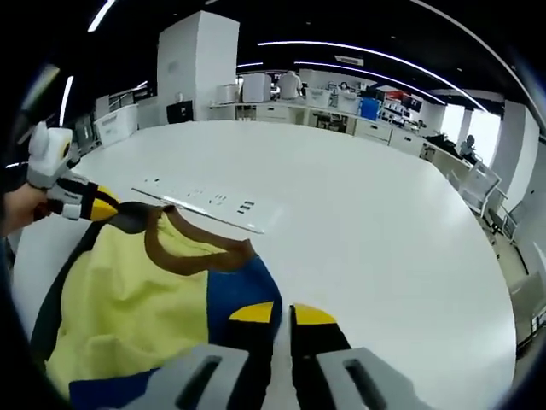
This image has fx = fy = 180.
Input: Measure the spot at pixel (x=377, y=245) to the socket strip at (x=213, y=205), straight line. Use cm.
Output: ~20.5 centimetres
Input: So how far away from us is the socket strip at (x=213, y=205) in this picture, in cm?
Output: ~22.0 centimetres
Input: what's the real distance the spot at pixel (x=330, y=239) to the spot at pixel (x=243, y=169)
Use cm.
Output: ~20.2 centimetres
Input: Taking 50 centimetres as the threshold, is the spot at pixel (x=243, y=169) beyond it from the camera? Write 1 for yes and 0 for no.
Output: 0
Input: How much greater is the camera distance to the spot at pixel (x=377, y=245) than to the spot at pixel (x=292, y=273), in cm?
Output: ~2.8 centimetres
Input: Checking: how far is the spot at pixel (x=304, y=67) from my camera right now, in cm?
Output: ~432.7 centimetres
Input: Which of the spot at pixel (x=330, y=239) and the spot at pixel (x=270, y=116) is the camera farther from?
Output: The spot at pixel (x=270, y=116)
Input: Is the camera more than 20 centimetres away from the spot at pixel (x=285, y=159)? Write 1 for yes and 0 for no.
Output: 1
